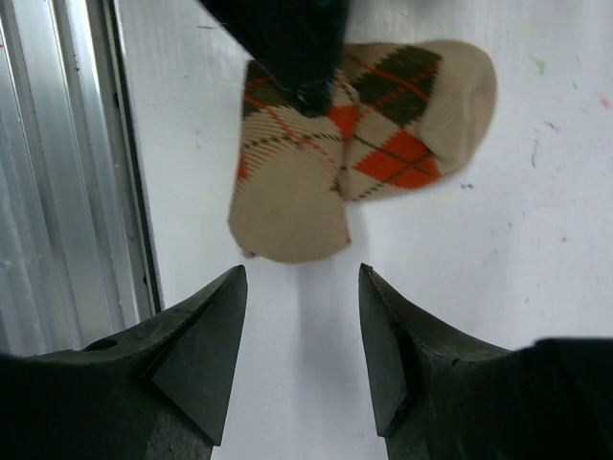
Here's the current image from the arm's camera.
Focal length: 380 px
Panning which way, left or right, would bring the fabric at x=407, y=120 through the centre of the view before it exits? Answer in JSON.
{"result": "right"}
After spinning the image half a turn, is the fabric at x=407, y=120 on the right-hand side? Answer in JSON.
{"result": "no"}
